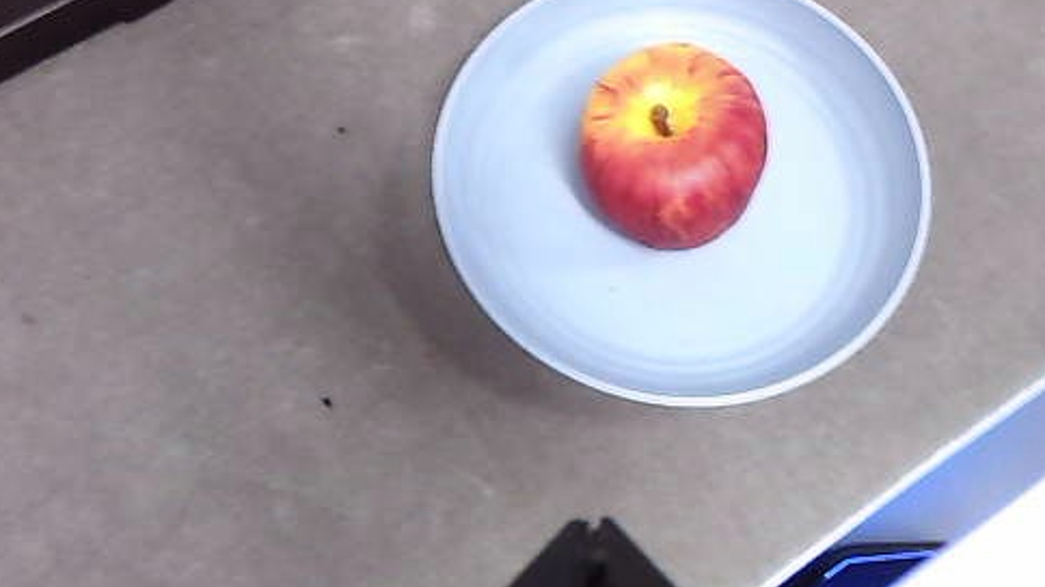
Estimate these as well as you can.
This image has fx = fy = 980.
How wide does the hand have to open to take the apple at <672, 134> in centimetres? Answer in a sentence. The apple at <672, 134> is roughly 7.2 cm across.
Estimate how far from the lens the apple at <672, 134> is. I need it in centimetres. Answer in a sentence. In this image, the depth of the apple at <672, 134> is roughly 38.0 cm.
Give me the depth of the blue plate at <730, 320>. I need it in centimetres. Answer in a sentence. The image puts the blue plate at <730, 320> at a depth of 39.6 cm.
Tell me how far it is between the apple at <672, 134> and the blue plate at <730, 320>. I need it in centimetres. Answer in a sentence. The apple at <672, 134> and the blue plate at <730, 320> sit about 7.8 cm from each other.
